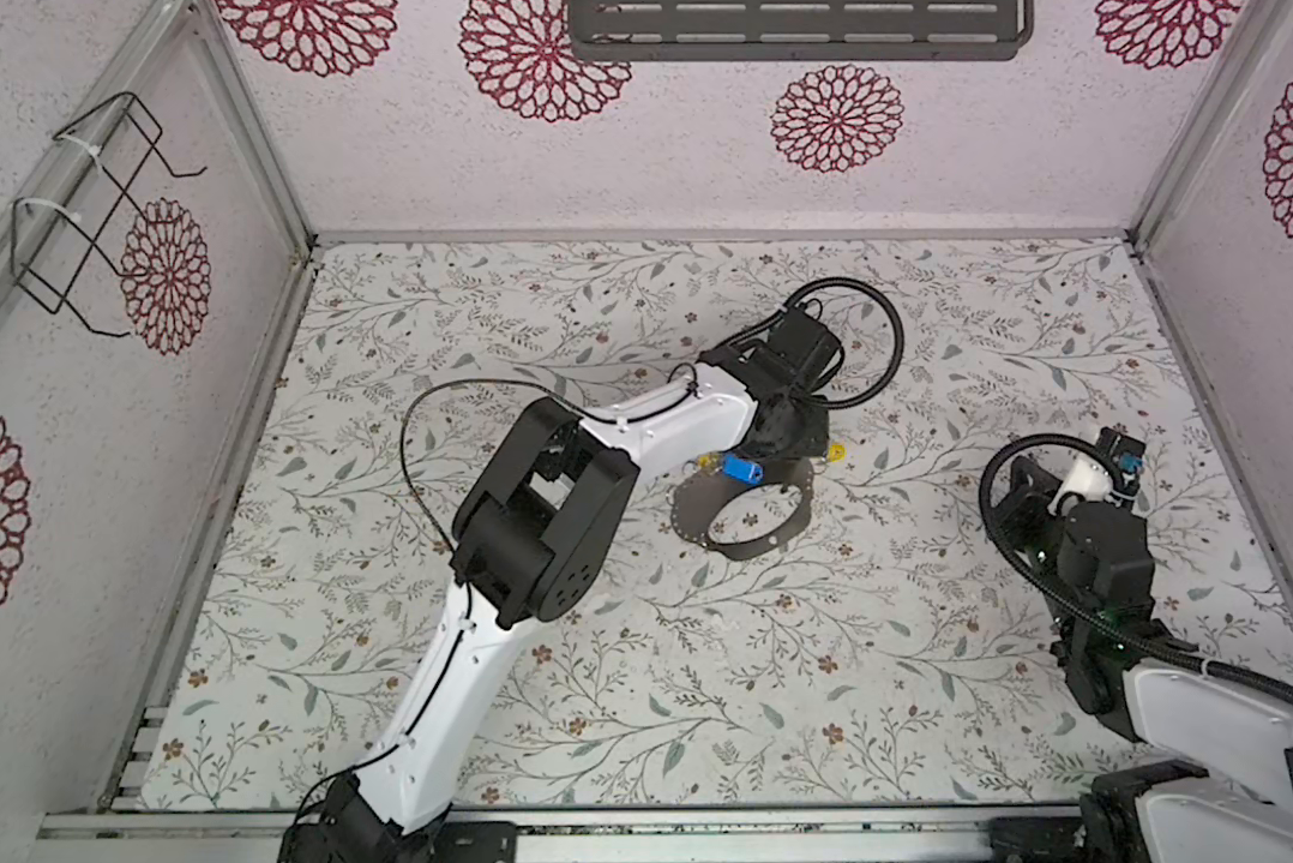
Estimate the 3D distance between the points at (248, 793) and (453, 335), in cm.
53.2
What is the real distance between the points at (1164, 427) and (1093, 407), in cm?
8.0
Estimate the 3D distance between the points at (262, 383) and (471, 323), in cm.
27.7
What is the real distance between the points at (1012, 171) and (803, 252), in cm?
30.6
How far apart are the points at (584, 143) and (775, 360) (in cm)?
48.5
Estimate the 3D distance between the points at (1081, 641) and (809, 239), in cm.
67.9
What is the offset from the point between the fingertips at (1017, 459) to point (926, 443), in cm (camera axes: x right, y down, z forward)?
-5.5, 0.3, 13.7
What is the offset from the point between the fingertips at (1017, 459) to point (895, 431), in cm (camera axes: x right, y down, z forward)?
-8.8, -1.0, 14.7
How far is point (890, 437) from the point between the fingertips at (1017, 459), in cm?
17.2
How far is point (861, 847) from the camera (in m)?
0.784
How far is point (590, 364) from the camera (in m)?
1.104
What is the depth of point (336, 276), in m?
1.196
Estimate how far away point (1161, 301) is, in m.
1.240
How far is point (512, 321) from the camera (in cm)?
114.7
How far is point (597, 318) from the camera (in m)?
1.149
